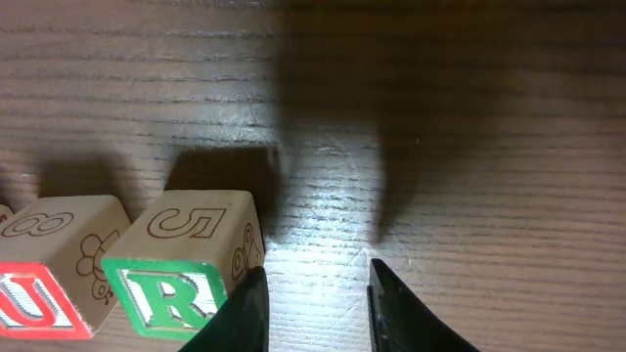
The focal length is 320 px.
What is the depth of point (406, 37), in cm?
7.3
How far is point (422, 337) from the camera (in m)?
0.056
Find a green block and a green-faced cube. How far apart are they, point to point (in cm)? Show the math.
Green block: pixel (170, 292), depth ≈ 7.9 cm
Green-faced cube: pixel (183, 255), depth ≈ 7.6 cm
Gap in the image plane ≈ 1.1 cm
Depth gap = 7.9 − 7.6 = 0.3 cm
Straight-line distance = √(gap in the image plane² + depth gap²) = √(1.1² + 0.3²) = 1.1 cm
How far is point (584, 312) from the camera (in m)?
0.109
